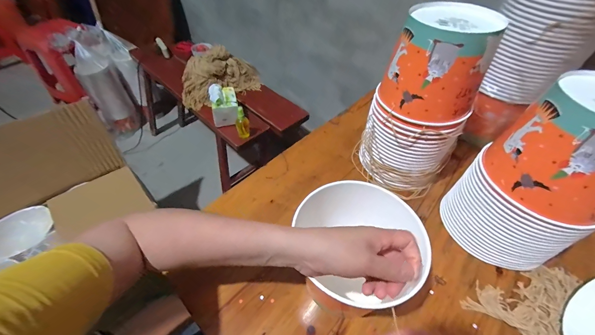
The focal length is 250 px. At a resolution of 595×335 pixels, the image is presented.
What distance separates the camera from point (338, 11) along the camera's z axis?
102.1 centimetres

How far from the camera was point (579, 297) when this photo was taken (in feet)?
1.175

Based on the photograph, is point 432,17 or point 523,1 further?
point 523,1

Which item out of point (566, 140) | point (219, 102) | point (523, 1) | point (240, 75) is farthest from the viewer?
point (240, 75)

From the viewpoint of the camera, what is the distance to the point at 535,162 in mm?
313

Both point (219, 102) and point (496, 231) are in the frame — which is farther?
point (219, 102)

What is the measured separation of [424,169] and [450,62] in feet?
0.694

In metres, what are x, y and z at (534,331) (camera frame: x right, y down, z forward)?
(0.329, 0.228, 0.349)

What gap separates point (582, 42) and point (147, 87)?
5.454ft

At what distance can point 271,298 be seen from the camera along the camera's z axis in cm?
39.0

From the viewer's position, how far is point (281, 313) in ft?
1.241

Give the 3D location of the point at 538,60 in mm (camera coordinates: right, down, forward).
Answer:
(433, -192, 451)

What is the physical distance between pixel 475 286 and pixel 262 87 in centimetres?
109.9

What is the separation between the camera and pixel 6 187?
2.902ft

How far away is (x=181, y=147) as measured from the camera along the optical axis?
1715 mm

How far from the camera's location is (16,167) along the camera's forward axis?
86.9 cm

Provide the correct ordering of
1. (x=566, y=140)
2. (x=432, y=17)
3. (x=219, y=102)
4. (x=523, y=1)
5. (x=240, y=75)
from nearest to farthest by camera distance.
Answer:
(x=566, y=140), (x=432, y=17), (x=523, y=1), (x=219, y=102), (x=240, y=75)

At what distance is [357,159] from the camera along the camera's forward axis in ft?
1.907

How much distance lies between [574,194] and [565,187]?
12mm

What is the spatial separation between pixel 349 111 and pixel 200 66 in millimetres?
681

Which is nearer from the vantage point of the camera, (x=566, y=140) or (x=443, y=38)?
(x=566, y=140)

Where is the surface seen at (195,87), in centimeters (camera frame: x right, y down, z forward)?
(-42.1, -32.8, 103.8)

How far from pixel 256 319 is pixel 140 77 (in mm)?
1412
